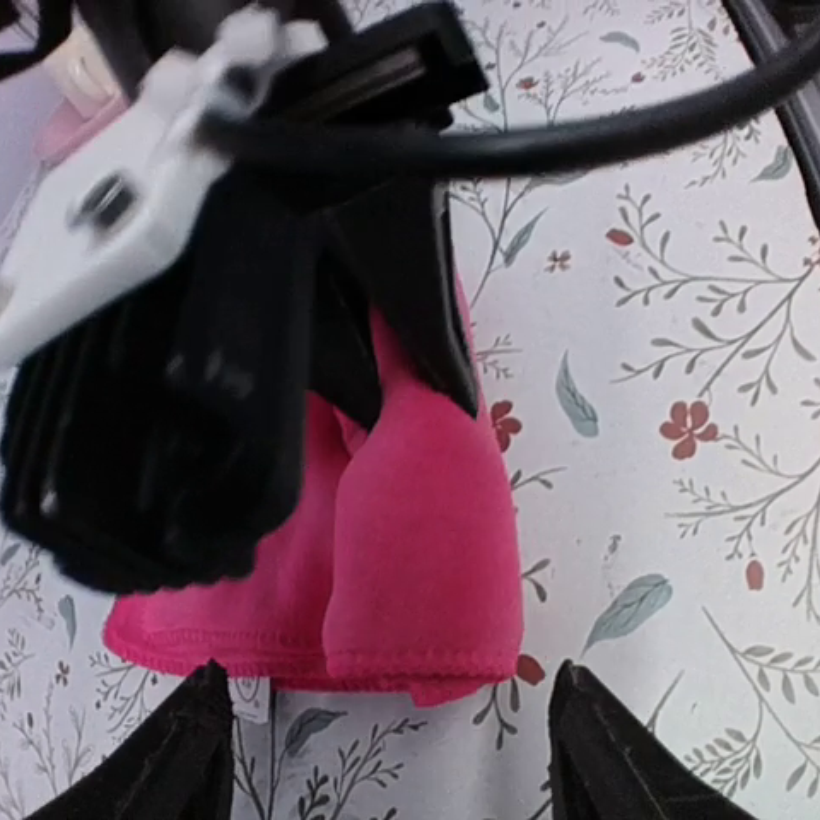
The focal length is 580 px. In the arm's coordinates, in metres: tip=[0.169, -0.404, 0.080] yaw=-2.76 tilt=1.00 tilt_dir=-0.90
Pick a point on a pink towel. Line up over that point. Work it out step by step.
Pink towel: at (385, 590)
Going straight down, the gripper lands at: (458, 694)
Error right in the picture ≈ -0.011 m
Error up in the picture ≈ 0.024 m
Picture right, in the arm's axes = (cos(yaw), sin(yaw)) = (cos(-2.76), sin(-2.76)) = (-0.928, -0.372)
Picture up, in the arm's axes = (-sin(yaw), cos(yaw)) = (0.372, -0.928)
Move = error right × picture right + error up × picture up = -0.011 × (-0.928, -0.372) + 0.024 × (0.372, -0.928) = (0.019, -0.018) m
Goal = tip + move = (0.169, -0.404) + (0.019, -0.018) = (0.188, -0.422) m
Distance to move = √(0.019² + (-0.018)²) = 0.026 m
Lined up already (within 0.02 m)? 0.026 ≥ 0.02, so no
